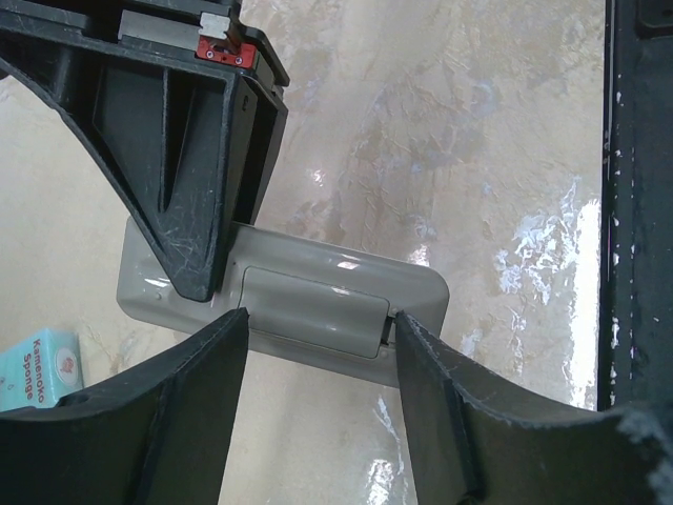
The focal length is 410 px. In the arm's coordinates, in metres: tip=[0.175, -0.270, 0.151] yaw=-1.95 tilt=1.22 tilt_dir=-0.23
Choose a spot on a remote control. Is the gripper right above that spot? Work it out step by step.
Remote control: at (315, 306)
Where the gripper would land: (321, 324)
Error right in the picture ≈ -0.002 m
Error up in the picture ≈ 0.007 m
Picture right, in the arm's axes = (cos(yaw), sin(yaw)) = (cos(-1.95), sin(-1.95)) = (-0.370, -0.929)
Picture up, in the arm's axes = (-sin(yaw), cos(yaw)) = (0.929, -0.370)
Move = error right · picture right + error up · picture up = -0.002 · (-0.370, -0.929) + 0.007 · (0.929, -0.370) = (0.007, -0.001) m
New position = tip + move = (0.175, -0.270) + (0.007, -0.001) = (0.182, -0.271) m
Distance to move = √(0.007² + (-0.001)²) = 0.007 m
Lined up (within 0.02 m)? 0.007 < 0.02, so yes
